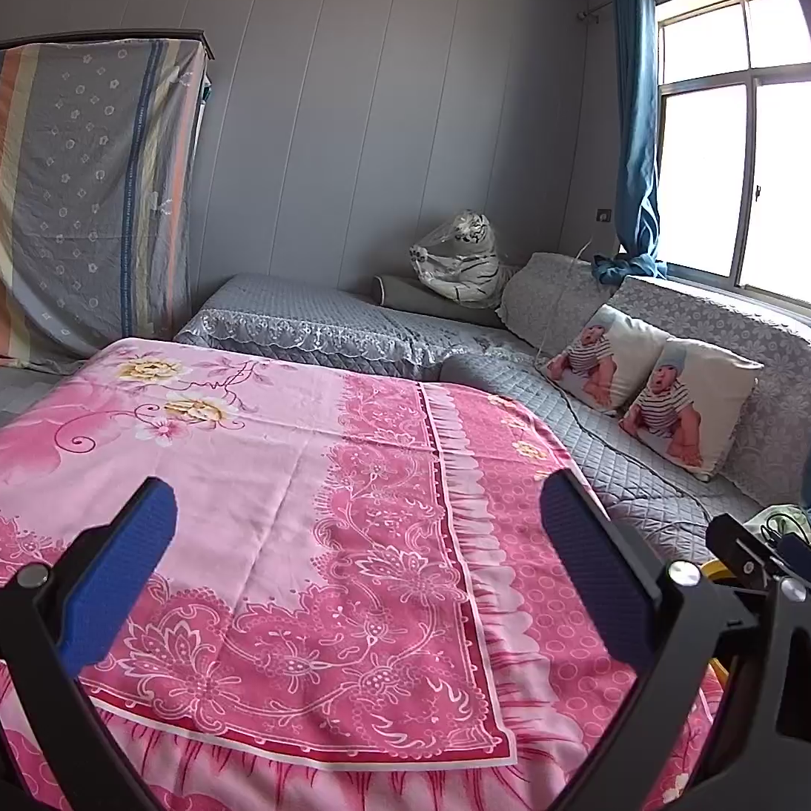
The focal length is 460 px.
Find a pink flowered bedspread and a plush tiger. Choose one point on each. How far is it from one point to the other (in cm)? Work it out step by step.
Pink flowered bedspread: at (305, 651), depth ≈ 24.8 cm
Plush tiger: at (454, 260), depth ≈ 238.1 cm
Difference in the image plane ≈ 87.6 cm
Depth difference = 238.1 - 24.8 = 213.3 cm
Straight-line distance = sqrt(difference in the image plane^2 + depth difference^2) = sqrt(87.6^2 + 213.3^2) = 230.6 cm
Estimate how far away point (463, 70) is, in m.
2.308
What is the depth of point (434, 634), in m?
0.281
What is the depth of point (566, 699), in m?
0.216
